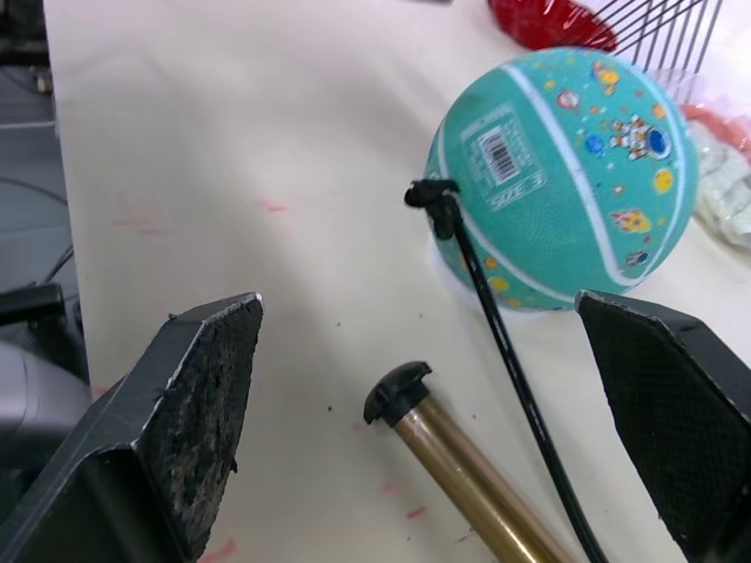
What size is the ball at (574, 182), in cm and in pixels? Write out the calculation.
Real size ≈ 14.7 cm
Edges: (506, 63), (633, 285)
Apparent size = √((633 − 506)² + (285 − 63)²) = 256 px
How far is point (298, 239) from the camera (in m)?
0.327
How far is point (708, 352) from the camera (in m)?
0.067
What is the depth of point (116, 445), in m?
0.054
